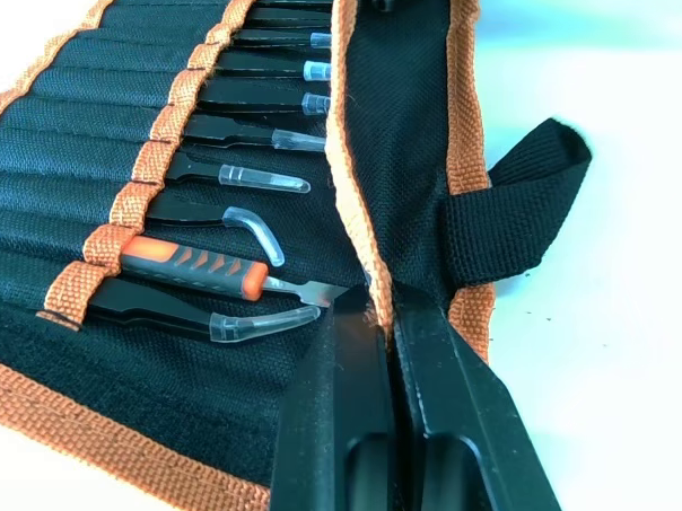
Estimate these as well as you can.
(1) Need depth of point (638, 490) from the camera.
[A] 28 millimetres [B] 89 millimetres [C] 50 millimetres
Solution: B
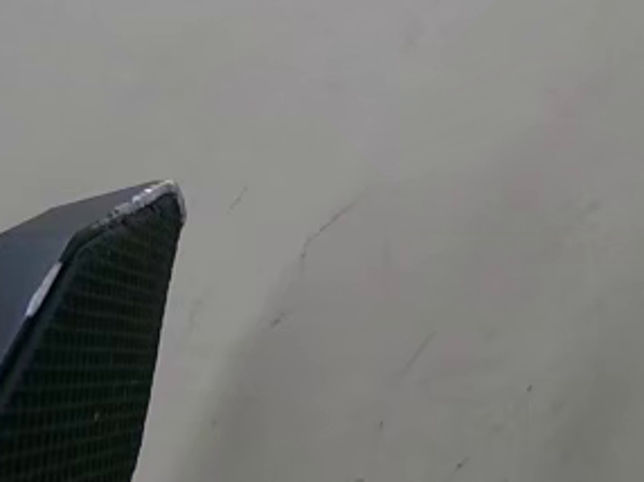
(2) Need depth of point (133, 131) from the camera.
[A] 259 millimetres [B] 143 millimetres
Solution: B
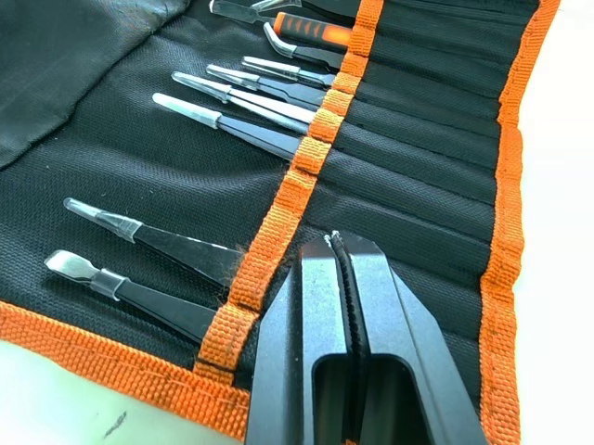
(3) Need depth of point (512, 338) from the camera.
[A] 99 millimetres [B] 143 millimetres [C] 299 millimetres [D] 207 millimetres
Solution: A
